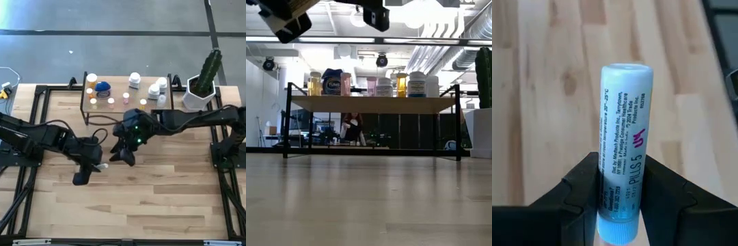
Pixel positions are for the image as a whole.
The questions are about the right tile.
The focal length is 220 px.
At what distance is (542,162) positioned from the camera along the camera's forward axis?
0.875ft

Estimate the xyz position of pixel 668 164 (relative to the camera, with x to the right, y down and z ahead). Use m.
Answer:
(0.074, 0.058, 0.310)

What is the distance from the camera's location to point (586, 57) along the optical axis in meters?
0.32

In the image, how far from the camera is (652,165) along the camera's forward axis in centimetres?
8.9

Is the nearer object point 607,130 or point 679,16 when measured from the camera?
point 607,130

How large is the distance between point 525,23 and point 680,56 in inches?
9.64

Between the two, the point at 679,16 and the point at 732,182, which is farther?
the point at 679,16

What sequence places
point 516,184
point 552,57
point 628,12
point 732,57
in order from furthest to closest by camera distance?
1. point 732,57
2. point 628,12
3. point 552,57
4. point 516,184

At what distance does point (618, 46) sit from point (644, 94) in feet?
0.94

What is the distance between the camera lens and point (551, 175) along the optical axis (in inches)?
10.45

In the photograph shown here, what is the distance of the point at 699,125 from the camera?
0.34 meters

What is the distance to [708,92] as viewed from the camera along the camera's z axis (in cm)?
36.2

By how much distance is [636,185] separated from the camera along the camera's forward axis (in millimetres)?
87

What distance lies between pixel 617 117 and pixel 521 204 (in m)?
0.23

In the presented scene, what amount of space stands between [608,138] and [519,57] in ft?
0.88

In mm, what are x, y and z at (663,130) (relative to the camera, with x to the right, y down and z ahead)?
(70, 11, 323)

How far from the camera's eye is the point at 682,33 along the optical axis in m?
0.38
